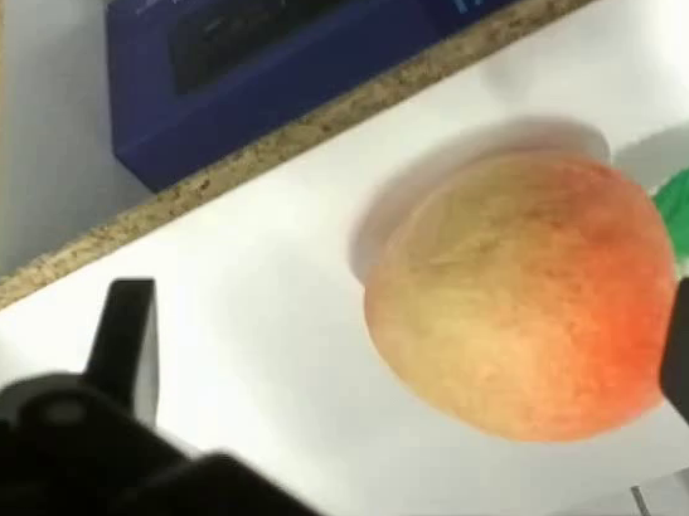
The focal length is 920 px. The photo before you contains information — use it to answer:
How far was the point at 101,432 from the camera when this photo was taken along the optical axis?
10.6cm

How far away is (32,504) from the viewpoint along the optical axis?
0.107 metres

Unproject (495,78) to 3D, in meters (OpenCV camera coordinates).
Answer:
(0.037, -0.045, 0.237)

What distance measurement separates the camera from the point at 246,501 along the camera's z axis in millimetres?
88

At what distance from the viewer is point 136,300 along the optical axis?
142 millimetres

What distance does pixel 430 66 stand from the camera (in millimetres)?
236

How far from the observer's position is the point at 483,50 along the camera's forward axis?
0.756 ft

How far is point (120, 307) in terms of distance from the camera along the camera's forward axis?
140 mm

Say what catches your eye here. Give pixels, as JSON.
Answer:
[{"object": "plushie", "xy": [523, 301]}]

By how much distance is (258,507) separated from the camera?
0.087m

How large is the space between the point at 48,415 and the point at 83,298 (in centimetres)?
16.6

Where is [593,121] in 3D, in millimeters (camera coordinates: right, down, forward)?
(65, -36, 251)
